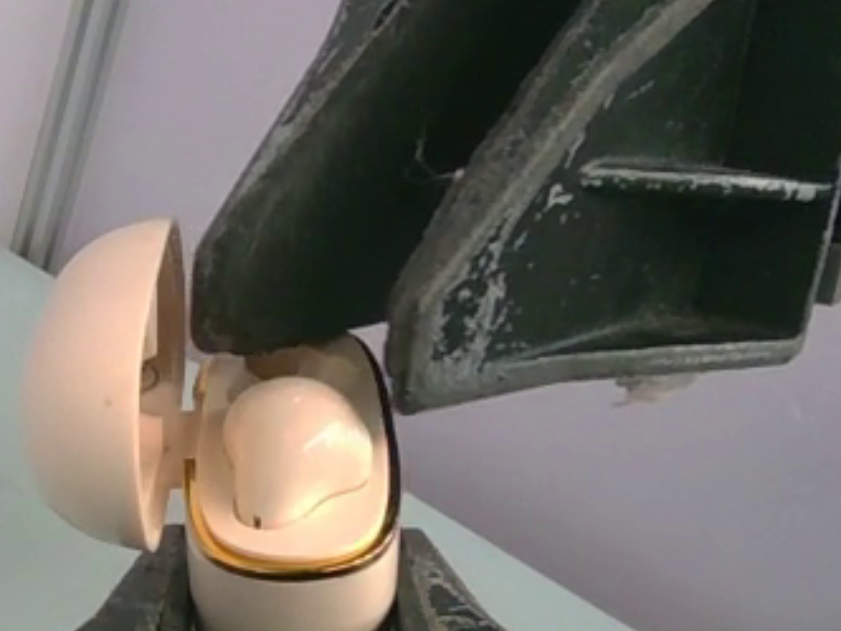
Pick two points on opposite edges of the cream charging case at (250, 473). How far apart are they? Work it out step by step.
Physical size ≈ 4.9 cm
Endpoints: (66, 267), (384, 622)
Apparent size = sqrt((384 - 66)^2 + (622 - 267)^2) = 477 px
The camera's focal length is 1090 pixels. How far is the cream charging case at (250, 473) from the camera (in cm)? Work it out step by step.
Depth = focal length * physical size / apparent size = 1090 * 4.9 / 477 = 11.2 cm
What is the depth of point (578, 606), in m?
0.701
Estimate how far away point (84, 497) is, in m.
0.106
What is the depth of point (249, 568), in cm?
10.7
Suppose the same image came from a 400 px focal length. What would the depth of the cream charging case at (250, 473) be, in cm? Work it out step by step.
Depth = focal length * physical size / apparent size = 400 * 4.9 / 477 = 4.1 cm
